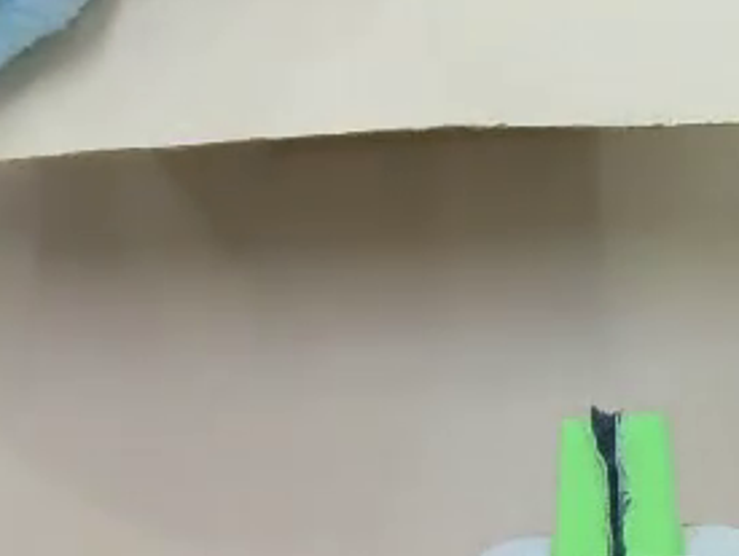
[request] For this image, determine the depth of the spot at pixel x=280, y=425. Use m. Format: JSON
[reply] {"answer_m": 0.423}
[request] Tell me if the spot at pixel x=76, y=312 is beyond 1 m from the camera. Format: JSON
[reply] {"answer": false}
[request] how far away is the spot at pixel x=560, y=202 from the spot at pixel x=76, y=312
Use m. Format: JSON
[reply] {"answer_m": 0.236}
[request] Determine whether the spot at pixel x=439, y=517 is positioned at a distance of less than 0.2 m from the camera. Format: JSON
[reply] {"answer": false}
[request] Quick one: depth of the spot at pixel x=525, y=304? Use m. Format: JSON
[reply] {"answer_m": 0.427}
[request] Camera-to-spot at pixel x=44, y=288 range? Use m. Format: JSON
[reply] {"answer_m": 0.464}
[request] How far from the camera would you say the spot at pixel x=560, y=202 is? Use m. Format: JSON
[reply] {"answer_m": 0.442}
